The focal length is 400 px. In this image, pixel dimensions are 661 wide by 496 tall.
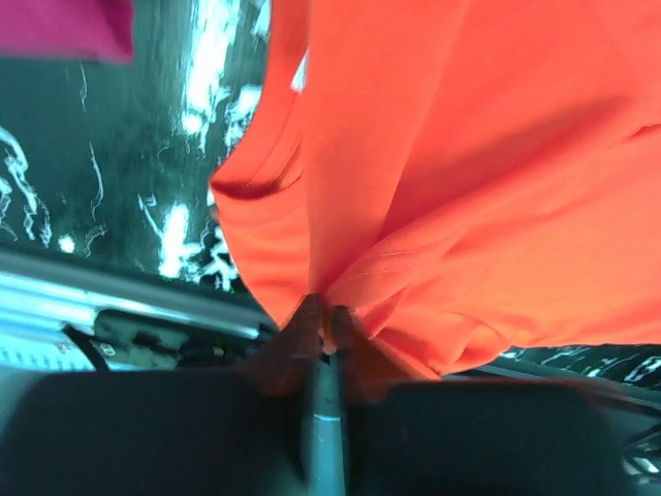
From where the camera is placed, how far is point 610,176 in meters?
0.230

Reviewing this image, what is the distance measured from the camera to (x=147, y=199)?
24.8cm

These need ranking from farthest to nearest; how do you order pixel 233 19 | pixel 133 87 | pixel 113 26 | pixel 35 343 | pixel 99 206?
pixel 35 343 > pixel 99 206 > pixel 133 87 > pixel 233 19 > pixel 113 26

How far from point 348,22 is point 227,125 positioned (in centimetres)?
8.6

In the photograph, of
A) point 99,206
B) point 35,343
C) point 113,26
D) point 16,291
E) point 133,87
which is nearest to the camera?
point 113,26

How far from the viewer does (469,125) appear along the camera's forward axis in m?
0.203

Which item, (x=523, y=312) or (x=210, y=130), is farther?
(x=523, y=312)

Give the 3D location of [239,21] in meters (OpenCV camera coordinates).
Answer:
(-0.042, -0.105, 0.182)

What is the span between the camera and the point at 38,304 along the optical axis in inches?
12.31

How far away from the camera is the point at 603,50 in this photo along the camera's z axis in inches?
7.16

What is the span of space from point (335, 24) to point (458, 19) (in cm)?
5.3

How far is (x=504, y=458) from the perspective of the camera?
3.0cm

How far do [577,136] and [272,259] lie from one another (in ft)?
0.616

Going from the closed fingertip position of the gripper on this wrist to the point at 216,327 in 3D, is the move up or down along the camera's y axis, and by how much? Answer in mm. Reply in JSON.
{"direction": "down", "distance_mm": 43}

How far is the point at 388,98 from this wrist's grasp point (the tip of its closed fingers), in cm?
9.6

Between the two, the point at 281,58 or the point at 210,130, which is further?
the point at 210,130

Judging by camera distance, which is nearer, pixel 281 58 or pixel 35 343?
pixel 281 58

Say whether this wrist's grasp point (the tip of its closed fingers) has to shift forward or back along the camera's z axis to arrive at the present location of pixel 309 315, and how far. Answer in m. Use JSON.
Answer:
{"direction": "back", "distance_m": 0.034}

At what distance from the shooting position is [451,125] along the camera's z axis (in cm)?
20.3

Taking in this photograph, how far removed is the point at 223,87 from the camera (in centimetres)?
20.2

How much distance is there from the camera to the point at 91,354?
345mm

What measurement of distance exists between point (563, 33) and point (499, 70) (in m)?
0.029

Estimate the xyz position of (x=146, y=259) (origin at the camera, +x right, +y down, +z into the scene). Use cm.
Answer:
(-13.1, 0.6, 28.2)

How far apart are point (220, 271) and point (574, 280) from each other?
0.261m

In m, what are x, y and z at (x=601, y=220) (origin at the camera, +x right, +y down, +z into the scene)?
(0.172, -0.020, 0.255)

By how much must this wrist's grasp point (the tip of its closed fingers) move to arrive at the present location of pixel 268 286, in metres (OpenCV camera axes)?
(-0.043, 0.005, 0.134)

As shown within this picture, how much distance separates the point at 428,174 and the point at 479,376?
0.261m
